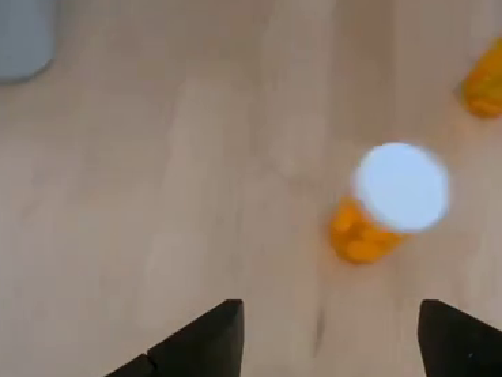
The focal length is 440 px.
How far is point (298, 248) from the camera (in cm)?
25.3
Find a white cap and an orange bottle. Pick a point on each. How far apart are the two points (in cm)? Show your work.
White cap: at (402, 177), depth: about 20.7 cm
Orange bottle: at (392, 206), depth: about 20.0 cm
Difference across the image: about 1.5 cm
Depth difference = 20.7 - 20.0 = 0.7 cm
Total distance = sqrt(difference across the image^2 + depth difference^2) = sqrt(1.5^2 + 0.7^2) = 1.7 cm
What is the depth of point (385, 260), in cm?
26.1
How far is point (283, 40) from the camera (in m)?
0.303
